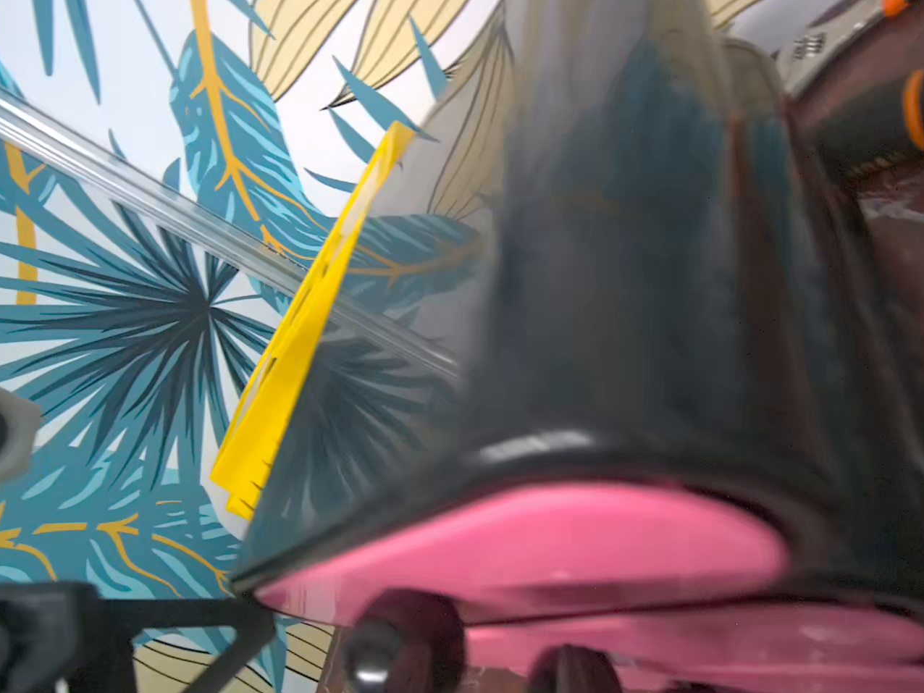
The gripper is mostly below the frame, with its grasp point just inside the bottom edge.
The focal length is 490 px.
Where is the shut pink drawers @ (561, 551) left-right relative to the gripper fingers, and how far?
Right by 1.1 centimetres

